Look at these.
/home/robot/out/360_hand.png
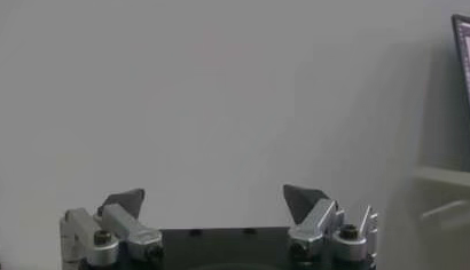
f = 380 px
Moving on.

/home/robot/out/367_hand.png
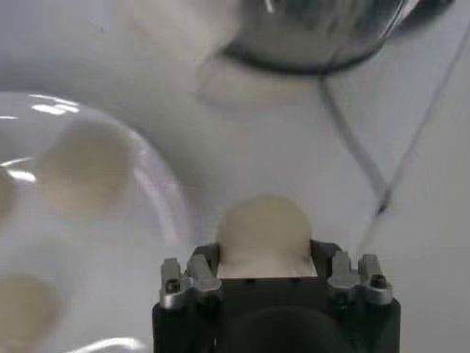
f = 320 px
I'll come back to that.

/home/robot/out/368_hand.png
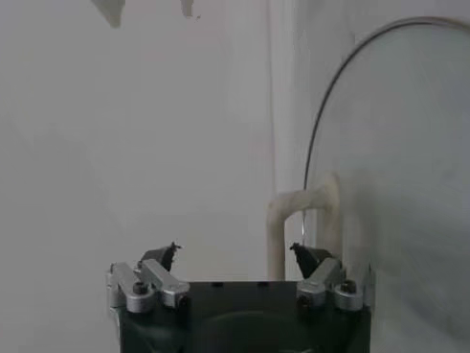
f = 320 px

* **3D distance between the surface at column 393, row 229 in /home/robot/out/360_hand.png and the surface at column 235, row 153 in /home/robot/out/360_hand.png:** 12.2in
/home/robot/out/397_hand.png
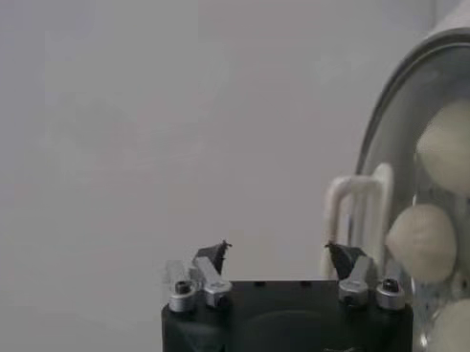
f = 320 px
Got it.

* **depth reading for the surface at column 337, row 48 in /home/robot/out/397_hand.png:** 24.5in
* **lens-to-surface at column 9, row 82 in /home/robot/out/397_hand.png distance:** 23.9in
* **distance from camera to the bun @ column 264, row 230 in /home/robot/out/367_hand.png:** 9.0in
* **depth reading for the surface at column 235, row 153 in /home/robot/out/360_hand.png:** 23.3in
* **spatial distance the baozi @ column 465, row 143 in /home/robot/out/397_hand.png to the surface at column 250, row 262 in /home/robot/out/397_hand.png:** 15.7in
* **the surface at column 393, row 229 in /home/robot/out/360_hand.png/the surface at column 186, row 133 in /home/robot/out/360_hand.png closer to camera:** the surface at column 186, row 133 in /home/robot/out/360_hand.png
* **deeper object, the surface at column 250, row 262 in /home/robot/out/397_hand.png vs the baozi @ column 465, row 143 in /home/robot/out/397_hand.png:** the surface at column 250, row 262 in /home/robot/out/397_hand.png
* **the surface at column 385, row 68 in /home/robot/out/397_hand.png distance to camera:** 23.8in
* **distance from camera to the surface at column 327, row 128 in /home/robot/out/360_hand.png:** 25.1in
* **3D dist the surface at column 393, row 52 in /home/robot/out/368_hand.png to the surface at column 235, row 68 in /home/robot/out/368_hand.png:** 15.1in
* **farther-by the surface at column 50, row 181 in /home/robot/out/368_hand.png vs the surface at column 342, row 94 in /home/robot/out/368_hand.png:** 9.1in
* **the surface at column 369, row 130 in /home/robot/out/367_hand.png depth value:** 18.5in
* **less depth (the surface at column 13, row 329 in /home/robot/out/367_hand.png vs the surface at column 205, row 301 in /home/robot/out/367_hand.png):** the surface at column 205, row 301 in /home/robot/out/367_hand.png
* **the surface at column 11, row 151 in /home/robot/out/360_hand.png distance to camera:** 19.7in
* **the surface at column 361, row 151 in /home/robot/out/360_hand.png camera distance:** 25.8in
